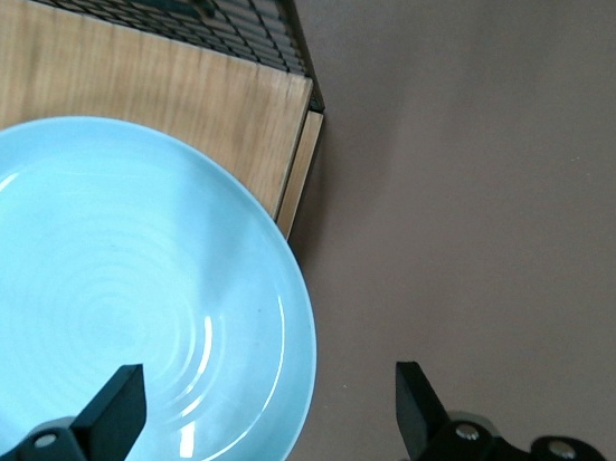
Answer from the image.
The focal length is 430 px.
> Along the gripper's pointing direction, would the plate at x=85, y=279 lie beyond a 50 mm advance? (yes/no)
No.
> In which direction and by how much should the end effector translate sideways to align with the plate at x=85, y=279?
Left 82 mm.
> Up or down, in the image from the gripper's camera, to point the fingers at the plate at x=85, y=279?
Up.
